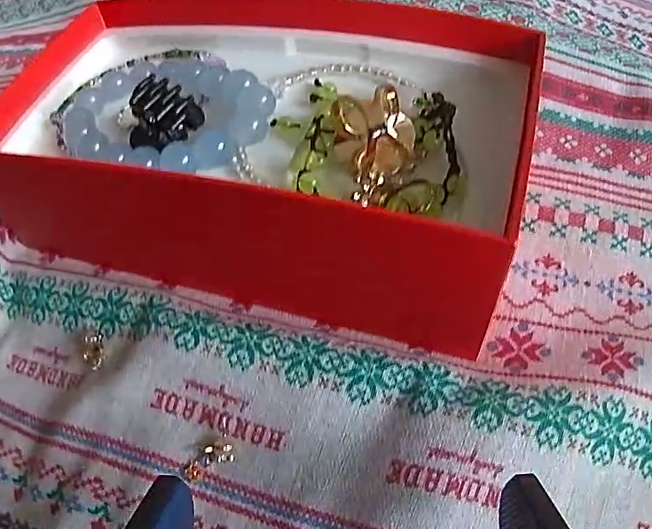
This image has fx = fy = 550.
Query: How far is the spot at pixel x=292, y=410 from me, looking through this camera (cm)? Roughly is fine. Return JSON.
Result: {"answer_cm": 15}
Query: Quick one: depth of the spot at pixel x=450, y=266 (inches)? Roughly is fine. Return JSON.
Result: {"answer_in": 5}
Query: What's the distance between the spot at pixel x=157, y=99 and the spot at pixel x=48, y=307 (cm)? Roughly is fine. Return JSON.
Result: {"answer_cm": 8}
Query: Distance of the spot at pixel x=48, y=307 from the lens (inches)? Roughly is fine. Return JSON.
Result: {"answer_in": 7}
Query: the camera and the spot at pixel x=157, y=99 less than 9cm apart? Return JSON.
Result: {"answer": false}
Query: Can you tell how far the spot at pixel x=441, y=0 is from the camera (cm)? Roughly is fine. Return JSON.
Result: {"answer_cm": 24}
